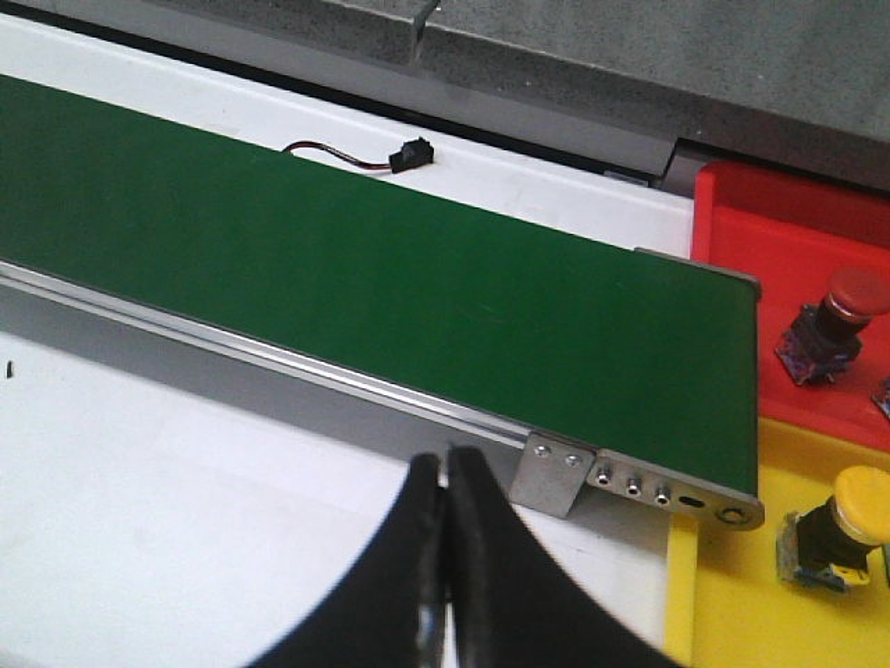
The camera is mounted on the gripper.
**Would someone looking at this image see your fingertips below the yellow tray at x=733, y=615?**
No.

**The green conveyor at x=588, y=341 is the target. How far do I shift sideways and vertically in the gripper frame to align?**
The in-plane displacement from the gripper axis to the green conveyor at x=588, y=341 amounts to 8 centimeters to the right and 7 centimeters down.

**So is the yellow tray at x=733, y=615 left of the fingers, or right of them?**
The lateral correction needed for the yellow tray at x=733, y=615 is to the right.

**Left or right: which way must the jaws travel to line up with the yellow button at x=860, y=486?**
Relative to my fingers, the yellow button at x=860, y=486 is on my right.

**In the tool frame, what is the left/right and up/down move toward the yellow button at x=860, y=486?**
Aligning the claw with the yellow button at x=860, y=486 in the gripper's own frame takes 19 centimeters to the right and 12 centimeters down.

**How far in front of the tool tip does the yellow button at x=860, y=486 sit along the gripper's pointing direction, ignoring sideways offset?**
The fingertips would draw level with the yellow button at x=860, y=486 after a forward move of 18 centimeters.

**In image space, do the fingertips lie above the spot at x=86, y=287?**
No.

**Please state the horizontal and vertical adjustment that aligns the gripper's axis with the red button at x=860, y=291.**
The sideways and vertical offset from the gripper's axis to the red button at x=860, y=291 is 24 centimeters to the right and 6 centimeters down.

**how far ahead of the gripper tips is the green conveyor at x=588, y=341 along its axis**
Along the tool axis, the green conveyor at x=588, y=341 sits beyond the tool tip by 25 centimeters.

